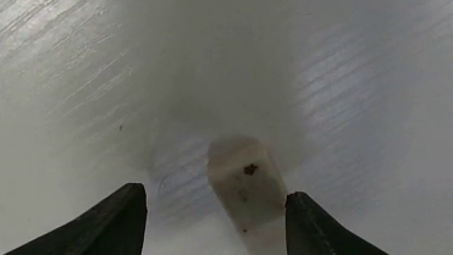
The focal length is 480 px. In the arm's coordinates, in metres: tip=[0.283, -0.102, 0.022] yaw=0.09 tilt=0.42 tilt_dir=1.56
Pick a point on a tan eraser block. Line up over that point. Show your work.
Tan eraser block: pixel (244, 176)
Spot straight below the gripper: (212, 191)
Error right in the picture ≈ 0.010 m
Error up in the picture ≈ 0.005 m
Picture right, in the arm's axes = (cos(yaw), sin(yaw)) = (cos(0.09), sin(0.09)) = (0.996, 0.090)
Picture up, in the arm's axes = (-sin(yaw), cos(yaw)) = (-0.090, 0.996)
Move = error right × picture right + error up × picture up = 0.010 × (0.996, 0.090) + 0.005 × (-0.090, 0.996) = (0.010, 0.006) m
Target = tip + move = (0.283, -0.102) + (0.010, 0.006) = (0.293, -0.096) m
Distance to move = √(0.010² + 0.006²) = 0.012 m
Lined up before moving (within 0.02 m)? 0.012 < 0.02, so yes
